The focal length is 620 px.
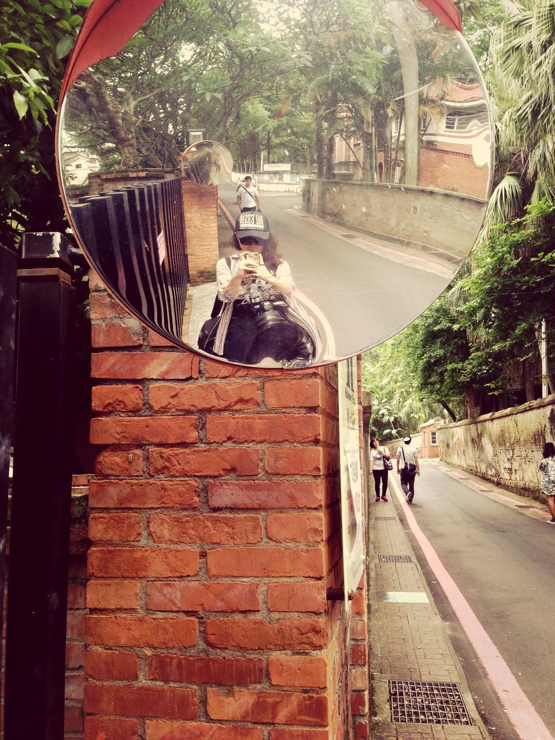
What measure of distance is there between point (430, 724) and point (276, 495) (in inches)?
131

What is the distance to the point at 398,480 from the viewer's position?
2859 centimetres

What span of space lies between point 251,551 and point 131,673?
47 cm

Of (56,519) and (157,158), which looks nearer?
(157,158)

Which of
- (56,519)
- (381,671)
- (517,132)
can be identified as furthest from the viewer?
(517,132)

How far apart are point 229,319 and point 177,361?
743mm

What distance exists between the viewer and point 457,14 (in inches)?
39.6

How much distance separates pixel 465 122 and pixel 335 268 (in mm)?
317

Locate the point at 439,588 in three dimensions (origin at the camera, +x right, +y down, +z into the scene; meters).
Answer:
(2.11, 2.84, 8.05)

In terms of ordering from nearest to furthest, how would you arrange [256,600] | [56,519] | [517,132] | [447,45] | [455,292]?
[447,45] < [56,519] < [256,600] < [517,132] < [455,292]

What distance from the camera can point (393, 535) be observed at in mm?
12039

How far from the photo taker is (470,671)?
17.4 feet

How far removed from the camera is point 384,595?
24.6ft

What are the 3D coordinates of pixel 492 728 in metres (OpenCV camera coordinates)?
(1.47, 2.45, 4.23)

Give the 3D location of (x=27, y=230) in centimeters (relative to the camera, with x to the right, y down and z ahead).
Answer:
(-111, -62, 274)

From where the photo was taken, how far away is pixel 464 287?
16000mm

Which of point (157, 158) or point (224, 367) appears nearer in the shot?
point (157, 158)

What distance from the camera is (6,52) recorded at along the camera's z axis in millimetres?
2432

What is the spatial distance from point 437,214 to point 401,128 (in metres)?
0.15

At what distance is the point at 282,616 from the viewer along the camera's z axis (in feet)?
5.50

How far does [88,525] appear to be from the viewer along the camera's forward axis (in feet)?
5.97

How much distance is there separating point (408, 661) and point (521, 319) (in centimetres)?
1077

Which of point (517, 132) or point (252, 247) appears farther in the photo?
point (517, 132)
